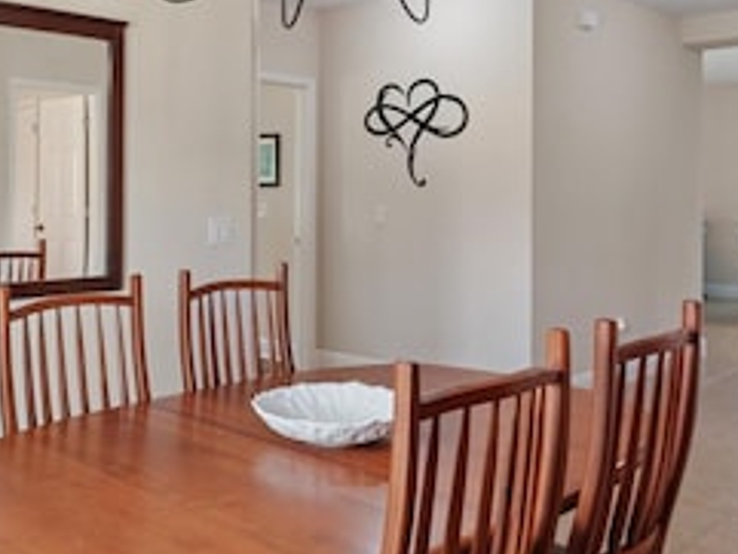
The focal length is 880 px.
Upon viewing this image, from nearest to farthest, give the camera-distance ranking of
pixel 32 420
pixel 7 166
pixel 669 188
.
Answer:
pixel 32 420
pixel 7 166
pixel 669 188

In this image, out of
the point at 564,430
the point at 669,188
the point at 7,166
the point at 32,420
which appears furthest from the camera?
the point at 669,188

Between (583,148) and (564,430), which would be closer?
(564,430)

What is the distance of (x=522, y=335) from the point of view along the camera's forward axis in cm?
513

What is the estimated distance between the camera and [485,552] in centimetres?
144

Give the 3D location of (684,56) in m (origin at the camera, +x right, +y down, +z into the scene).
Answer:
(2.16, -1.59, 6.62)

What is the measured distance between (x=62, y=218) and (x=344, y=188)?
3.02 metres

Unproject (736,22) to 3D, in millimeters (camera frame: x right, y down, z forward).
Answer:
(2394, -1732, 6320)

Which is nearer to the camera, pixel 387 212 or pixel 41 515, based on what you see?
pixel 41 515

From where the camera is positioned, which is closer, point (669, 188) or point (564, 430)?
point (564, 430)

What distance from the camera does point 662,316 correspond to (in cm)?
651

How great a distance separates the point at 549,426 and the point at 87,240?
2.14 m

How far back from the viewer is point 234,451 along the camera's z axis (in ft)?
6.07

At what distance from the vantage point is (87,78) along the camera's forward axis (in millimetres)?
3019

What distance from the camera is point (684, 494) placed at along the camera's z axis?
13.0ft

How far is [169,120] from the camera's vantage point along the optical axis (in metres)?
3.32

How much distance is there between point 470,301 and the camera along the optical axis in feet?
17.6

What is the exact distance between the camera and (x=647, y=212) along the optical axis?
20.5 ft

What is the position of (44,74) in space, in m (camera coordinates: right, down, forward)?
(-1.13, -0.70, 2.88)

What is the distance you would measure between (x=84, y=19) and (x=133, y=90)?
32 centimetres

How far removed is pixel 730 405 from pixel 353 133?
2.72m

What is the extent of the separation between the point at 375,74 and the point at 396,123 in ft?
1.23

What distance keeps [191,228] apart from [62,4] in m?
0.99
